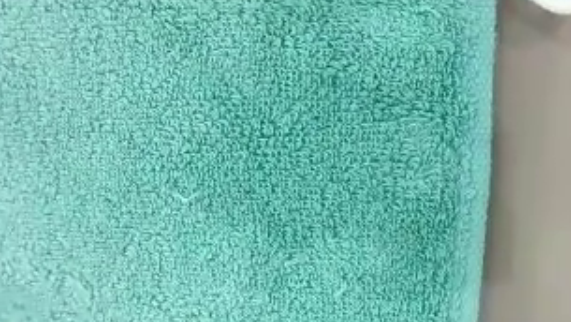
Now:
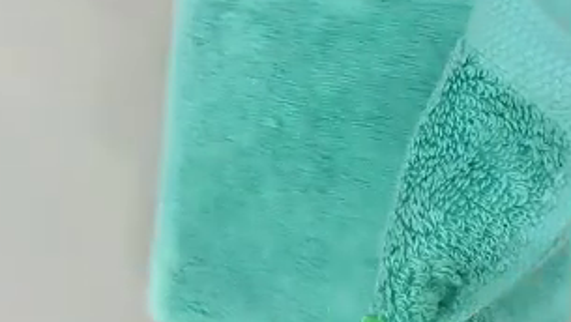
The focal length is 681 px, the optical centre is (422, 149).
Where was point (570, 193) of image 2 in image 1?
moved
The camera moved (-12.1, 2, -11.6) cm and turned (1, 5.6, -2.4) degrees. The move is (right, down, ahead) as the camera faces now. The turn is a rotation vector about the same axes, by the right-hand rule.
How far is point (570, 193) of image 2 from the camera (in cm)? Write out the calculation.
Match in image 1: it moved, so can't triangulate
Depth by eye ≈ 13.5 cm
